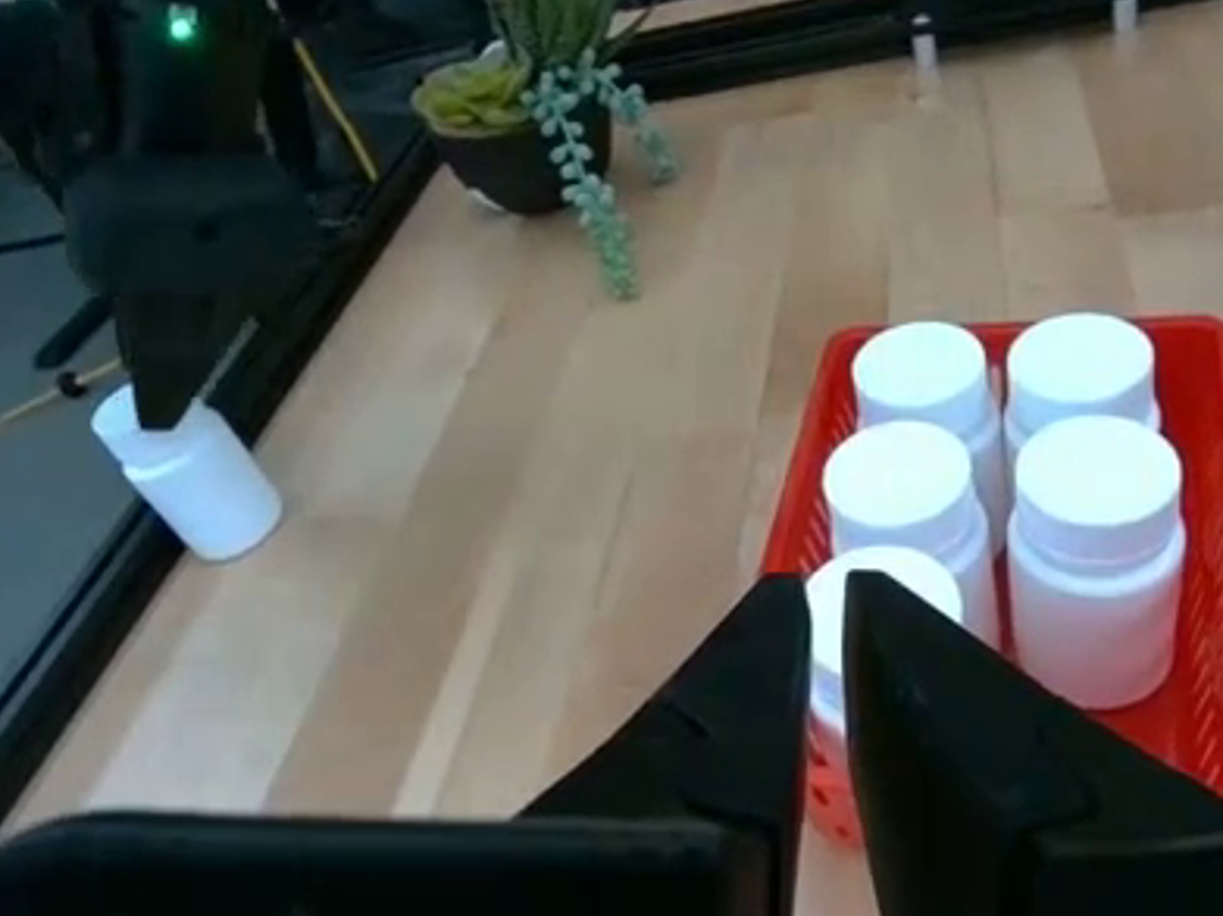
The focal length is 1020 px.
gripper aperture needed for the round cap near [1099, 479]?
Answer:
34 mm.
